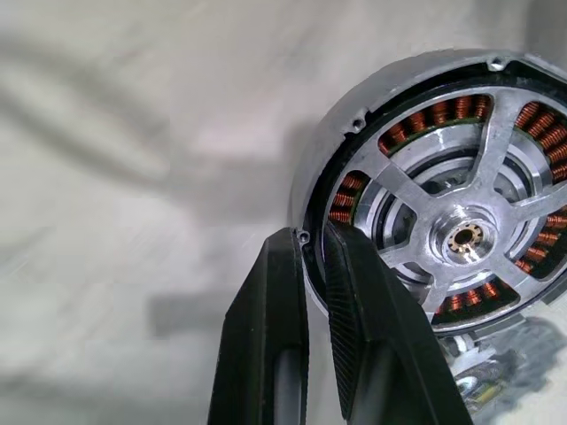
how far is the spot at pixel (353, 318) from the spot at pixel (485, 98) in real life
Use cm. 6.9 cm
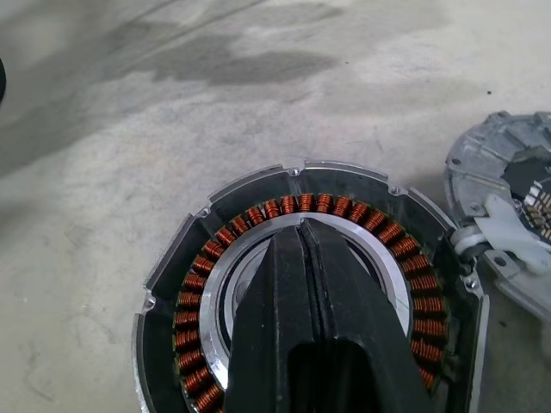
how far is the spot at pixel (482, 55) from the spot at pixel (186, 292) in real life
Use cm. 18.0 cm
